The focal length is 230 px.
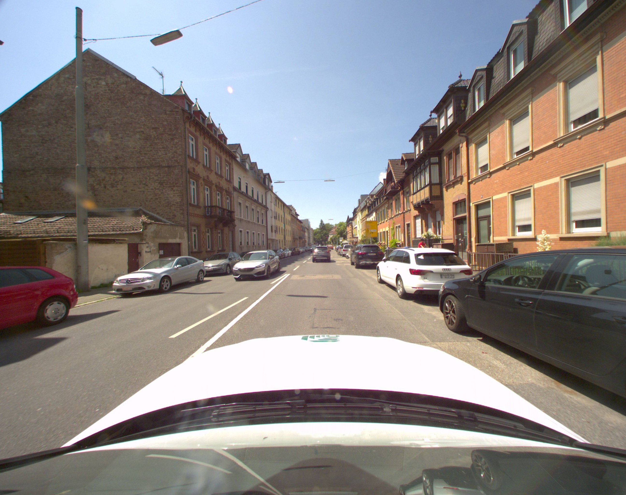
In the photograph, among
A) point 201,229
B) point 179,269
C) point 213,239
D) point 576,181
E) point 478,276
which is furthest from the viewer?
point 213,239

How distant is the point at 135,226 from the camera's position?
1479 cm

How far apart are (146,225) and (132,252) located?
1.70 m

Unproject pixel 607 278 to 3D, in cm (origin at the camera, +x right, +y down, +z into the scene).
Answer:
(298, 33, 241)

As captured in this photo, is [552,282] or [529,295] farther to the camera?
[529,295]

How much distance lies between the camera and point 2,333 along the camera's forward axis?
14.6 ft

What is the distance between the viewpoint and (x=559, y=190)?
8.10 m

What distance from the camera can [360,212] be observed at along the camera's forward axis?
62.9 m

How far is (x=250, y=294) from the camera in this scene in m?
8.04

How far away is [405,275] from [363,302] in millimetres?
1347

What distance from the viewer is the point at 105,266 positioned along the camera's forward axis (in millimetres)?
11066

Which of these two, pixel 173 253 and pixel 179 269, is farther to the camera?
pixel 173 253

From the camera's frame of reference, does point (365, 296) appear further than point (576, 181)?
No

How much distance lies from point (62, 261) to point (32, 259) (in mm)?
876

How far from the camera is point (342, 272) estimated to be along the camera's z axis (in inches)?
547

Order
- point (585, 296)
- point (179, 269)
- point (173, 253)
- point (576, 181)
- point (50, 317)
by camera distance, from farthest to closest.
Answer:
point (173, 253) > point (179, 269) > point (576, 181) > point (50, 317) > point (585, 296)

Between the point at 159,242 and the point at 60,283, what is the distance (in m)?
9.88

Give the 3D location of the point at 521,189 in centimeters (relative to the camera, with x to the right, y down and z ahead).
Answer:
(850, -232, 978)

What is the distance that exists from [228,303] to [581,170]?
11.6 meters

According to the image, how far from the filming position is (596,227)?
7224 millimetres

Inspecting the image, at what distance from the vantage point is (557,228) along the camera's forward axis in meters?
8.26

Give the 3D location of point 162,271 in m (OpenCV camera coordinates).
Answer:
(-6.33, 1.02, 9.55)

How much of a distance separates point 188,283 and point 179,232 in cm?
746
